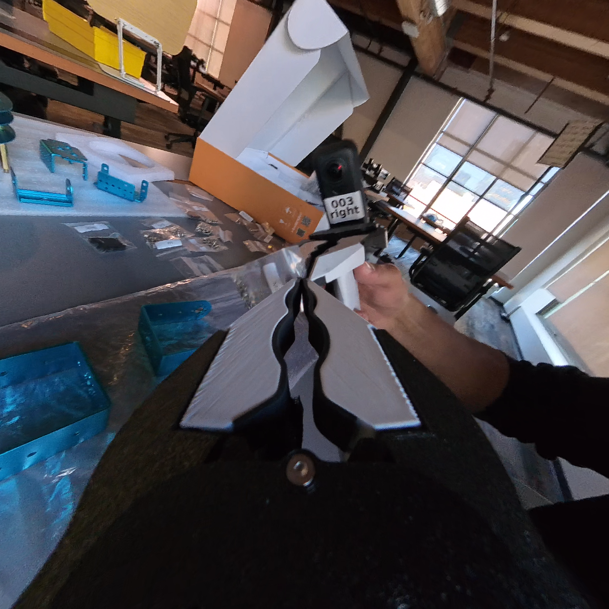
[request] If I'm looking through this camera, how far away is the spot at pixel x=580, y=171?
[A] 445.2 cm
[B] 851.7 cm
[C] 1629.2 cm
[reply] [A] 445.2 cm
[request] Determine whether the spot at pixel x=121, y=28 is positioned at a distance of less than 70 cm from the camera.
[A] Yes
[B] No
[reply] [B] No
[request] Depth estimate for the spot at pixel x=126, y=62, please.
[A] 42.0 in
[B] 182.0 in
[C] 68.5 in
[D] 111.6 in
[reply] [A] 42.0 in
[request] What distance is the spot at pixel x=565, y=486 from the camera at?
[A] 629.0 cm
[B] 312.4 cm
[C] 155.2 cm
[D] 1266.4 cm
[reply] [C] 155.2 cm
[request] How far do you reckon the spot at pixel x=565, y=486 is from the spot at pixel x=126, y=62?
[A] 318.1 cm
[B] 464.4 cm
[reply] [A] 318.1 cm
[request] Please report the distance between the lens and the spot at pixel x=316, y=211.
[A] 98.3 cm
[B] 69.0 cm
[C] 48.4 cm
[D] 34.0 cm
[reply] [C] 48.4 cm
